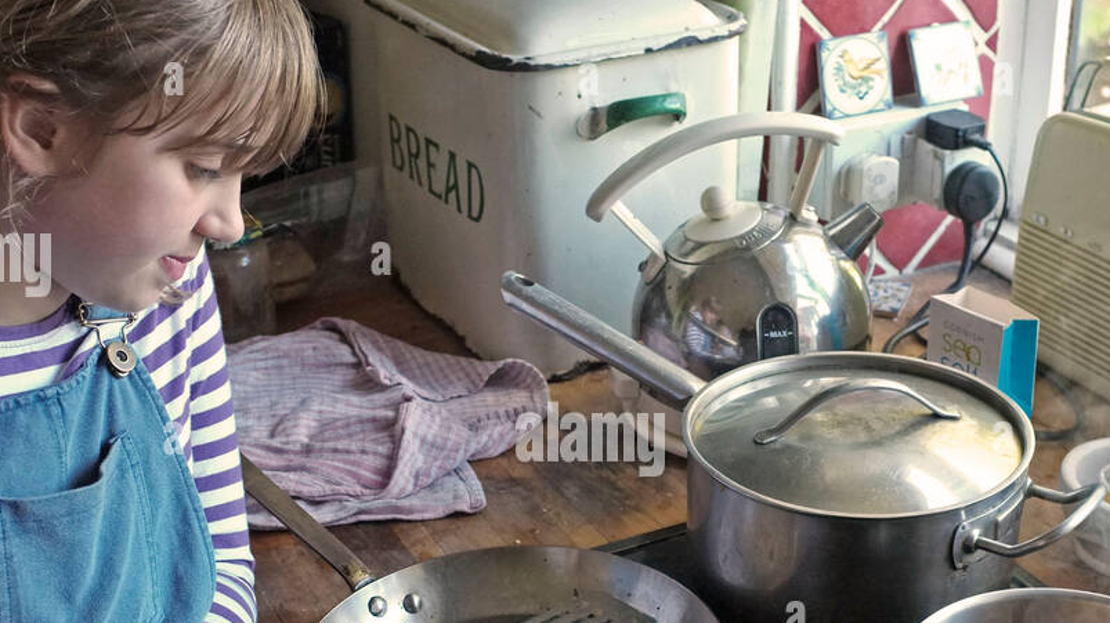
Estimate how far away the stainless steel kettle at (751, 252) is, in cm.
119.4
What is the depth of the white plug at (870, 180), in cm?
148.6
